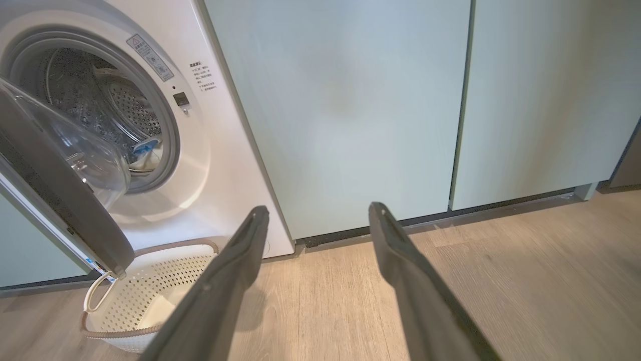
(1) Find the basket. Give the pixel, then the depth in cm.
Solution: (150,295), 64.8cm
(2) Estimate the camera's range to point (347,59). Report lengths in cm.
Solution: 40.1cm
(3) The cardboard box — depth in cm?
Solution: I can't answer that: there isn't a cardboard box in the photo.
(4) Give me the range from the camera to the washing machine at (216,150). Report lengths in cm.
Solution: 47.9cm
